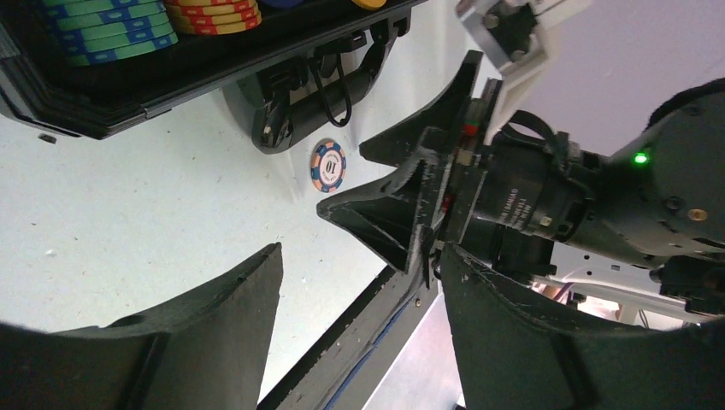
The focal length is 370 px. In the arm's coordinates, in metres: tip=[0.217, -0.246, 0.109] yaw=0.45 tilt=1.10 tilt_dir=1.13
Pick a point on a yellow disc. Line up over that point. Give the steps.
Yellow disc: pixel (222, 29)
Spot straight below the gripper: (205, 212)
Error right in the picture ≈ -0.011 m, after correcting for the viewing angle (in raw pixels, the point is right of the landing spot)
Error up in the picture ≈ 0.088 m
Picture right, in the arm's axes = (cos(yaw), sin(yaw)) = (cos(0.45), sin(0.45)) = (0.900, 0.435)
Picture up, in the arm's axes = (-sin(yaw), cos(yaw)) = (-0.435, 0.900)
Move = error right × picture right + error up × picture up = -0.011 × (0.900, 0.435) + 0.088 × (-0.435, 0.900) = (-0.048, 0.074) m
Target = tip + move = (0.217, -0.246) + (-0.048, 0.074) = (0.169, -0.172) m
Distance to move = √((-0.048)² + 0.074²) = 0.088 m
Already lined up (within 0.02 m)? 0.088 ≥ 0.02, so no
